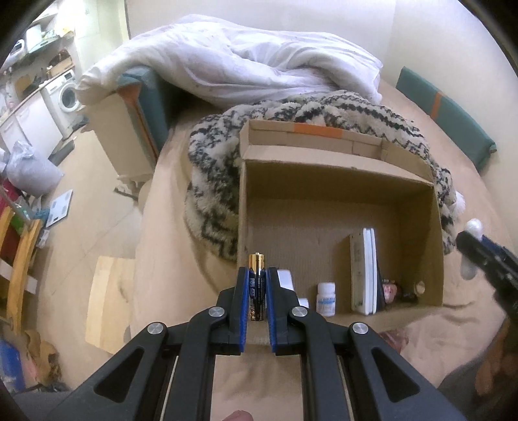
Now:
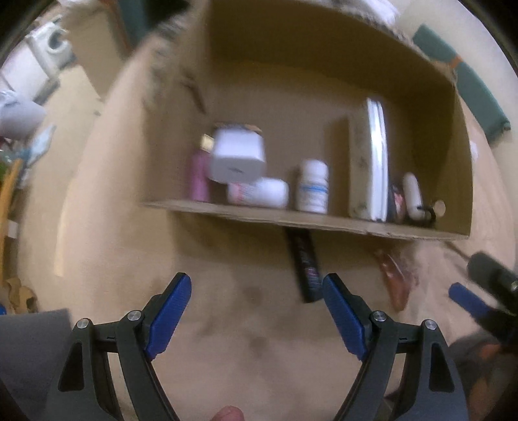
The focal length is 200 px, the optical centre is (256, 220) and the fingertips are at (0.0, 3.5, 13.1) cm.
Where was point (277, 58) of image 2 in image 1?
[295, 195]
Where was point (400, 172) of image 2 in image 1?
[389, 266]
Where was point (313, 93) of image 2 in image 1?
[323, 222]
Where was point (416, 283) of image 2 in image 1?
[406, 342]
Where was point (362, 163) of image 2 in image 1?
[359, 274]
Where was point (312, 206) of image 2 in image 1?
[326, 313]
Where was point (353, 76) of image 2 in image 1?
[353, 198]
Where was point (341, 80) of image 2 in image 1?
[344, 202]
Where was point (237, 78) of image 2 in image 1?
[267, 217]
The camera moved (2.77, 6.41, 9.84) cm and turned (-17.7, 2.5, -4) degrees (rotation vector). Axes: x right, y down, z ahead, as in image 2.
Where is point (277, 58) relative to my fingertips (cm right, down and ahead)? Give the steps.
Match in image 1: (295, 195)
Lens distortion: too large to triangulate
Depth ≈ 17.3 cm
Right of the camera ≈ 2.4 cm
Down from the camera ≈ -18.6 cm
From the fingertips = (right, down, depth) - fingertips = (2.4, -18.6, 17.3) - (0.0, 3.5, 13.1) = (2.4, -22.1, 4.2) cm
Would closing now pinch that exact spot? no
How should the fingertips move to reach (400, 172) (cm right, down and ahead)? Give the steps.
Match in image 1: (389, 266)
Lens distortion: too large to triangulate
Depth ≈ 20.4 cm
Right of the camera ≈ 18.6 cm
Down from the camera ≈ -6.2 cm
From the fingertips = (right, down, depth) - fingertips = (18.6, -6.2, 20.4) - (0.0, 3.5, 13.1) = (18.6, -9.7, 7.3) cm
Would closing now pinch that exact spot? no
